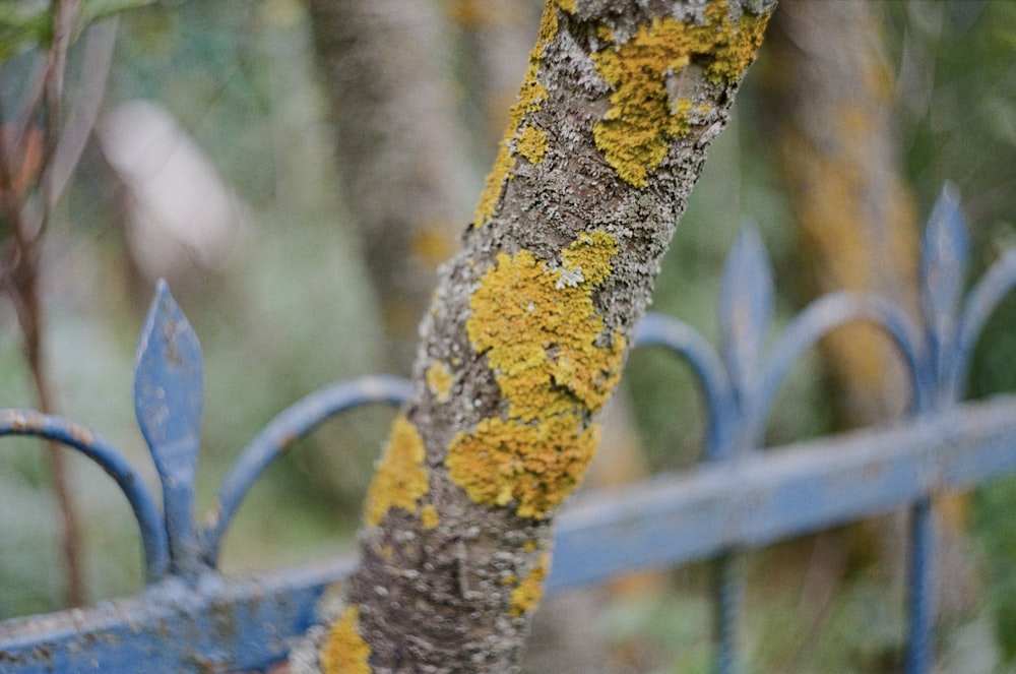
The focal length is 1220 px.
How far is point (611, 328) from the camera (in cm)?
45.8
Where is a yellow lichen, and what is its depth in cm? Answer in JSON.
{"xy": [540, 377], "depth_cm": 45.7}
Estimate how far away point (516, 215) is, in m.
0.449
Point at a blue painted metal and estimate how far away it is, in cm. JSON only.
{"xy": [171, 417], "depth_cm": 53.8}
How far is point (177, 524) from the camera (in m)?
0.541
